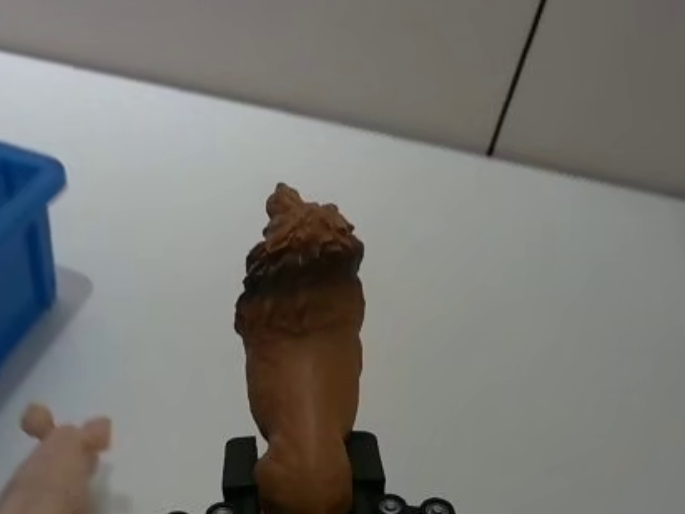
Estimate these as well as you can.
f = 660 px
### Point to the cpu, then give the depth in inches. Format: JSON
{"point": null, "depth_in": null}

### Identify whichever of pixel (551, 195) and the reddish-brown doll lies farther from the camera. Format: JSON
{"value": "pixel (551, 195)"}

